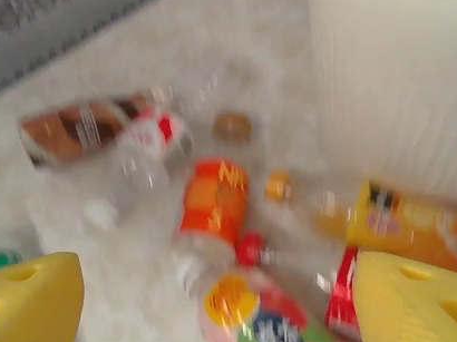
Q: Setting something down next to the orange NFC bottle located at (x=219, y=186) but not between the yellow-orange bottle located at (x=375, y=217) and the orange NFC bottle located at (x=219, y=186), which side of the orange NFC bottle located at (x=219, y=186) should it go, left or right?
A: left
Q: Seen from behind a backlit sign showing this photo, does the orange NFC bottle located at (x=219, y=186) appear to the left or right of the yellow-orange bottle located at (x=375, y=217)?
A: right
